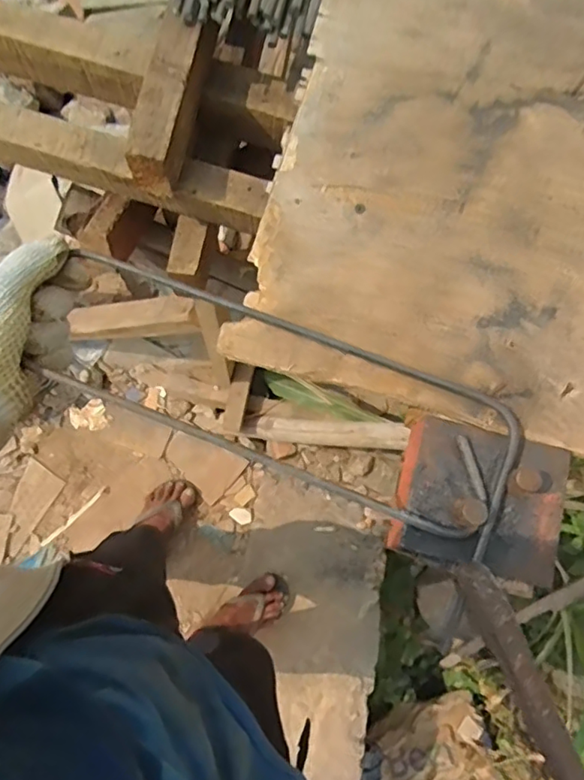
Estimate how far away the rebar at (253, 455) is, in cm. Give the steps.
Endpoints: (72, 254), (518, 456)
Actual span: about 33.2 cm
Apparent span = sqrt((518 - 72)^2 + (456 - 254)^2) = 490 px
Focal length: about 570 px
Depth = focal length * actual span / apparent span = 570 * 33.2 / 490 = 38.6 cm
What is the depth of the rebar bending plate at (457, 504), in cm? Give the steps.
Endpoints: (397, 484), (560, 527)
Actual span: about 10.7 cm
Apparent span = sqrt((560 - 397)^2 + (527 - 484)^2) = 169 px
Depth = focal length * actual span / apparent span = 570 * 10.7 / 169 = 36.1 cm
